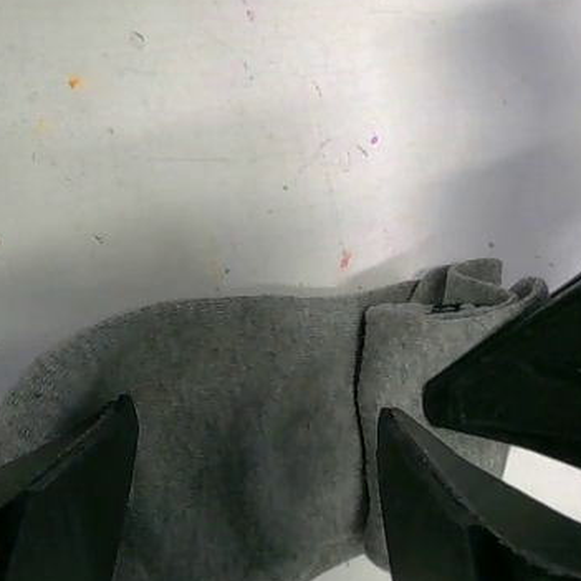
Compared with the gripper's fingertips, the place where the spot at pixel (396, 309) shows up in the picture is higher.
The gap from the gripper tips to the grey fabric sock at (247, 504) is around 4.2 cm.
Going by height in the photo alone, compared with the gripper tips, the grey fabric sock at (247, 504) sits lower.
